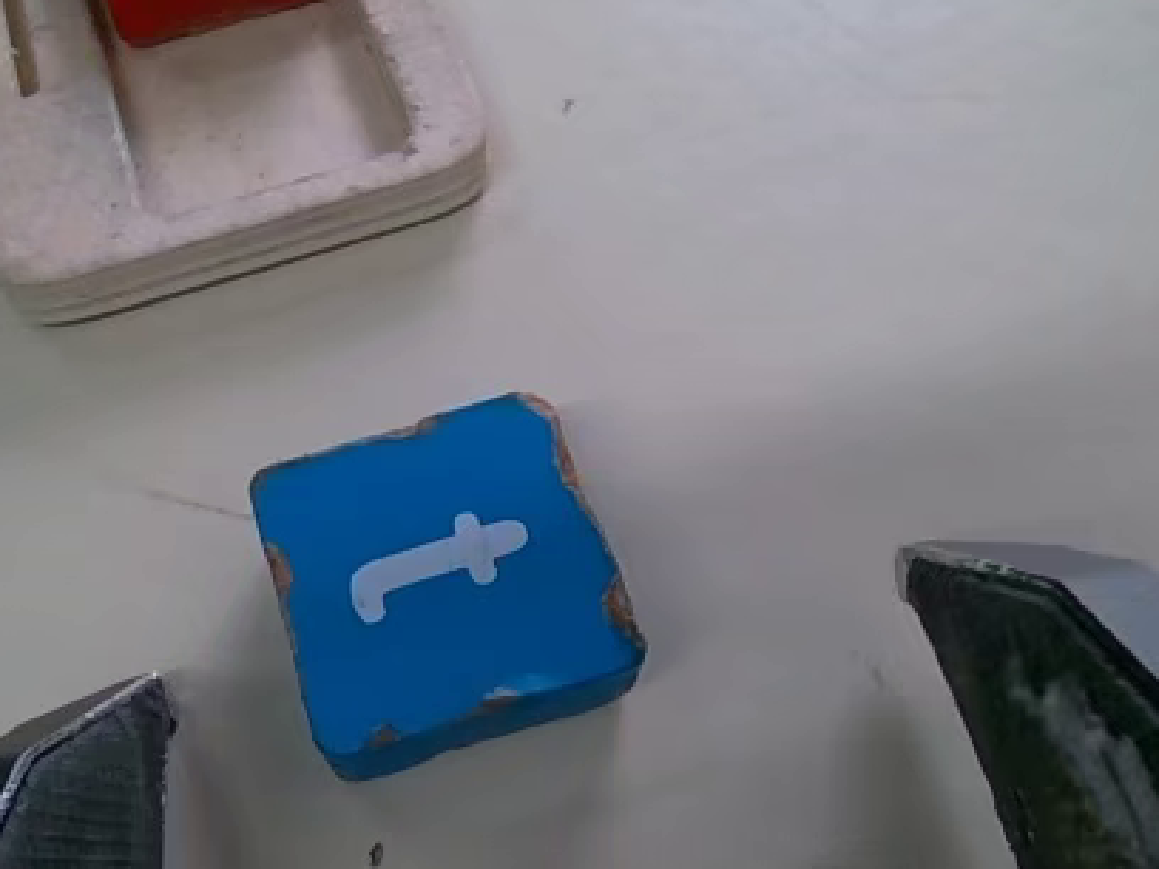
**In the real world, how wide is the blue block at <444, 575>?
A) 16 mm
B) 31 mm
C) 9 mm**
B) 31 mm

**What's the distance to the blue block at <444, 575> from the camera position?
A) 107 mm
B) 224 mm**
A) 107 mm

